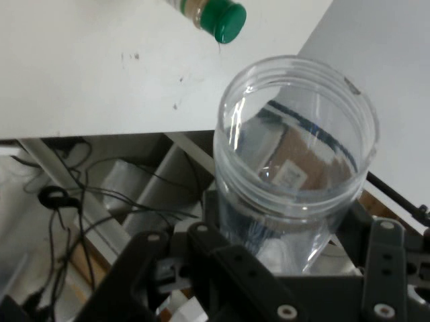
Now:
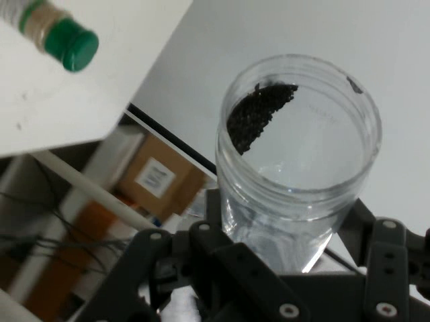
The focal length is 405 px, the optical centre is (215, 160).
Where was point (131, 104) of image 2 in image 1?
[273, 100]
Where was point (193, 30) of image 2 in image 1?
[340, 25]
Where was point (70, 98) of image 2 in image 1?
[218, 85]
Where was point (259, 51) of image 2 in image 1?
[413, 42]
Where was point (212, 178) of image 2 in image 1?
hidden
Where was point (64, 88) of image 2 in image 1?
[213, 75]
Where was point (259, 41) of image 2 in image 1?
[414, 32]
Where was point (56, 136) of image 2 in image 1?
[204, 121]
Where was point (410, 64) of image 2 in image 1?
out of view
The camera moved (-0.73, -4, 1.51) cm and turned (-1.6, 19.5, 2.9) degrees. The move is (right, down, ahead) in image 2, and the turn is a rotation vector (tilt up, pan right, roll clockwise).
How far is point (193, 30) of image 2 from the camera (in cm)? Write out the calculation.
Match in image 1: (340, 25)
Lens distortion: small
Corrected for the turn = (340, 25) rotated by (1.6, -19.5, -2.9) degrees = (192, 16)
Shift in y = 16 - 30 = -14 px
Pixels from centre = 16 - 160 = -144 px
Depth = (focal length * move down - pixels from centre * move ahead) / shift = (405 * (-4) - (-144) * 1.51) / (-14) = (-1620 - (-217.44)) / (-14) = -1402.56 / (-14) = 100.2 cm
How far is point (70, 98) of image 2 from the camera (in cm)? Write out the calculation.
Match in image 1: (218, 85)
Lens distortion: small
Corrected for the turn = (218, 85) rotated by (1.6, -19.5, -2.9) degrees = (70, 72)
Shift in y = 72 - 98 = -26 px
Pixels from centre = 72 - 160 = -88 px
Depth = (focal length * move down - pixels from centre * move ahead) / shift = (405 * (-4) - (-88) * 1.51) / (-26) = (-1620 - (-132.88)) / (-26) = -1487.12 / (-26) = 57.2 cm
